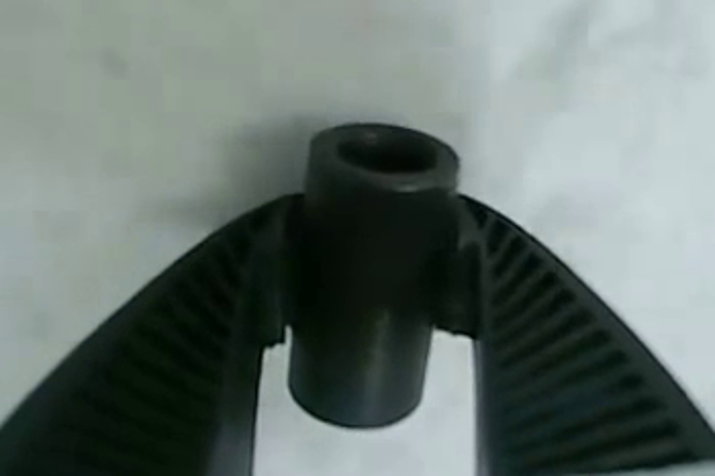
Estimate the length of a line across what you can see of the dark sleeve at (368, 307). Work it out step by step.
Actual size ~ 4.2 cm
Edges: (356, 428), (388, 126)
Apparent size = sqrt((388 - 356)**2 + (428 - 126)**2) = 304 px
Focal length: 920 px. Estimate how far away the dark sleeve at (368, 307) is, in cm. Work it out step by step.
Depth = focal length * actual size / apparent size = 920 * 4.2 / 304 = 12.7 cm
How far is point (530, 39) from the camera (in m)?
0.134
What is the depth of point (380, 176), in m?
0.117
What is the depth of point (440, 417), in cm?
15.9
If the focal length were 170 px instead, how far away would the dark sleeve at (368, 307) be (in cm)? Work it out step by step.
Depth = focal length * actual size / apparent size = 170 * 4.2 / 304 = 2.3 cm
